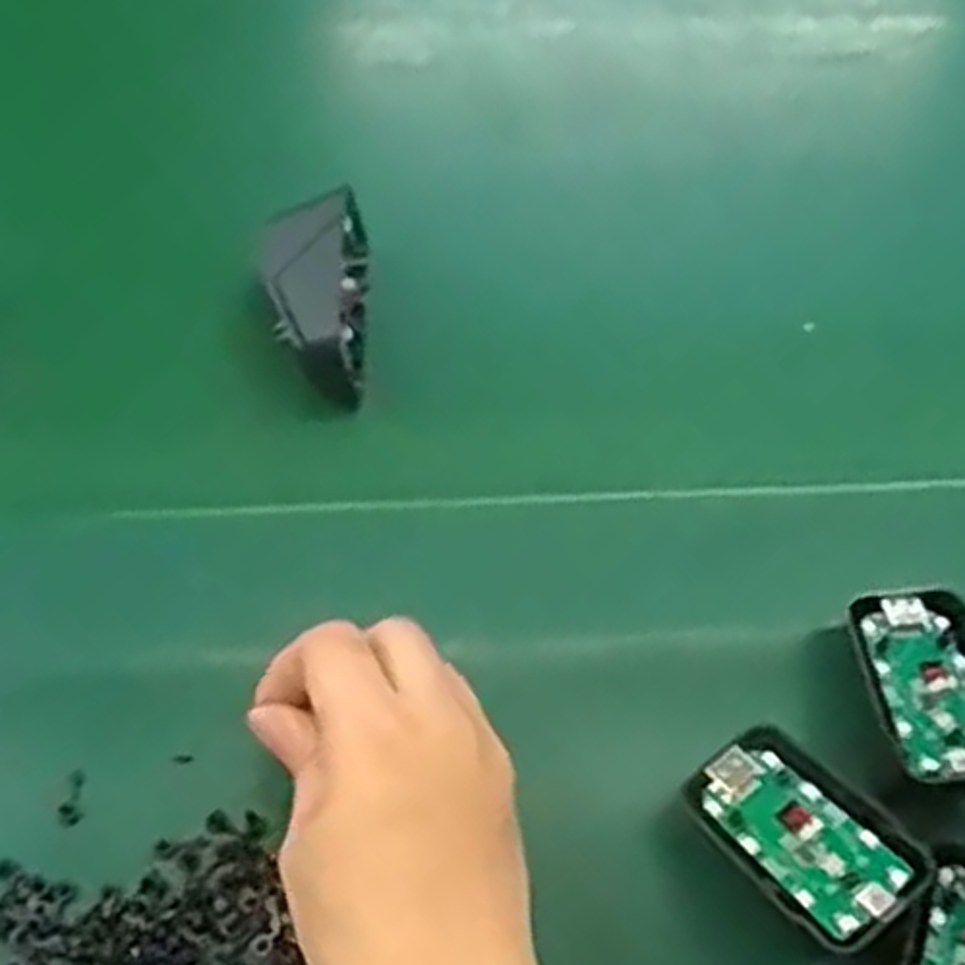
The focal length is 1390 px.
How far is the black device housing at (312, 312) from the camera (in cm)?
49.9
